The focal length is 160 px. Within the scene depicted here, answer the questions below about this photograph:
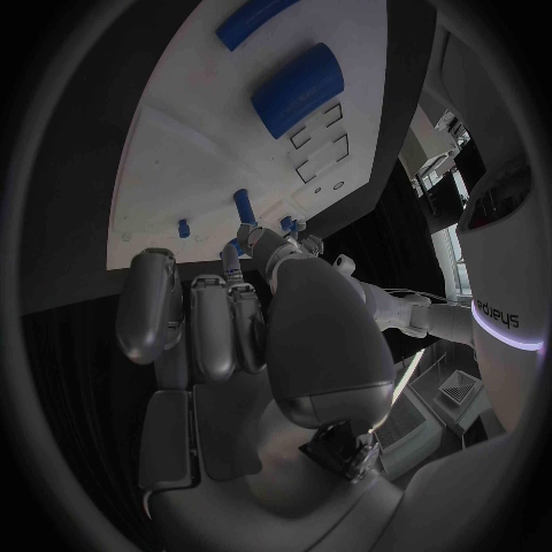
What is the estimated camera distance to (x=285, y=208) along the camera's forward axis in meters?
0.276

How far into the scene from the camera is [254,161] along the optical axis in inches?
5.92

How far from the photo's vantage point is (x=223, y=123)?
3.83 inches

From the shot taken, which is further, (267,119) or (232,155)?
(232,155)

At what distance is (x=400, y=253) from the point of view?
1168mm

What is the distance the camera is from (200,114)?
8.1 cm

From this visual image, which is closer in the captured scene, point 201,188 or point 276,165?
point 201,188

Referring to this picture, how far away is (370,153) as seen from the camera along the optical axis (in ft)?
0.667

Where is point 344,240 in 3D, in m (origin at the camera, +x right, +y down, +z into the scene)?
(0.665, -0.253, 1.314)

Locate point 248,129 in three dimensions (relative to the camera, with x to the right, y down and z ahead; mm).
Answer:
(-20, -103, 112)

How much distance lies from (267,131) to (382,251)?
1.556 metres

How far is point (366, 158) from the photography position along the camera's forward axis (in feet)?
0.696

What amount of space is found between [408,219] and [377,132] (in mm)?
1454

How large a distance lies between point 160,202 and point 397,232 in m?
1.654

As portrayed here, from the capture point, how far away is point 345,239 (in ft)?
4.322

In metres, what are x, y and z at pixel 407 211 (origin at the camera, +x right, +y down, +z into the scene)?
(1.250, -0.475, 1.052)

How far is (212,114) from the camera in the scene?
86 millimetres

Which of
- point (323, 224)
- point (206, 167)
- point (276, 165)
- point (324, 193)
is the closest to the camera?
point (206, 167)

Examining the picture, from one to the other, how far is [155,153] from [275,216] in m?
0.228

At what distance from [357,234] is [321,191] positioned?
127.1cm

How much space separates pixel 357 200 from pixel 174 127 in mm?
477

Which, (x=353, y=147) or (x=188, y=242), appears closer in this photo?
(x=353, y=147)

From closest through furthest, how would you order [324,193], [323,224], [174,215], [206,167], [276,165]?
1. [206,167]
2. [174,215]
3. [276,165]
4. [324,193]
5. [323,224]
